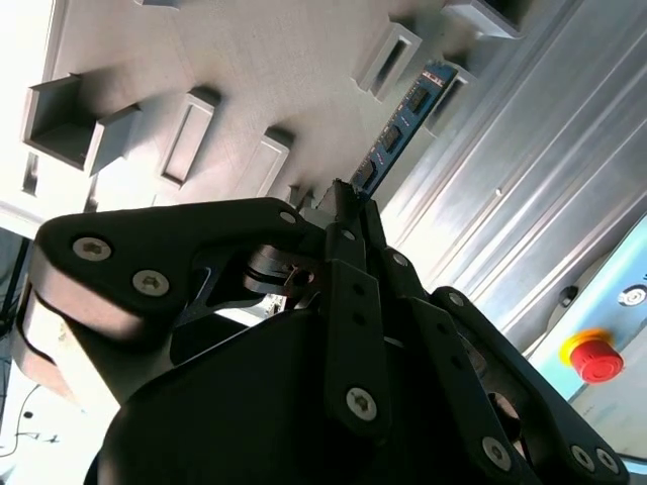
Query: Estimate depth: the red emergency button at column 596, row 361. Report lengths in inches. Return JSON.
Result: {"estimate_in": 10.2}
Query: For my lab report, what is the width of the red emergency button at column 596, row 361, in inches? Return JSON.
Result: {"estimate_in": 1.0}
